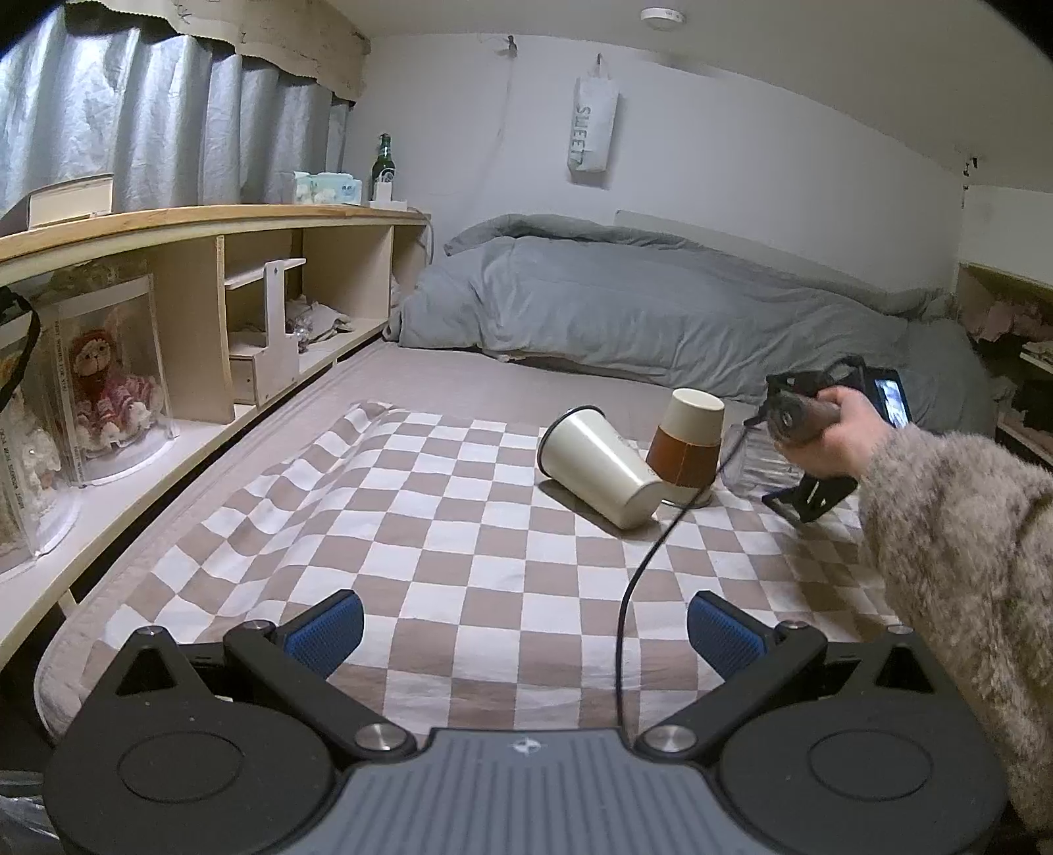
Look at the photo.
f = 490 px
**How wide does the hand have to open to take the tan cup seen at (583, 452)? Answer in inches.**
Something like 2.5 in.

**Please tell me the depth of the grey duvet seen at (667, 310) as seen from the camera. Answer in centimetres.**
111.3 cm or so.

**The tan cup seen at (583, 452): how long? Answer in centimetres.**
I make the tan cup seen at (583, 452) about 12.2 cm.

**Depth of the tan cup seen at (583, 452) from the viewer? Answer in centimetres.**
Roughly 43.7 cm from the viewpoint.

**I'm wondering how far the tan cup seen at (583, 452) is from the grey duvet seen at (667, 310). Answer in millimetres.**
Around 832 mm, point to point.

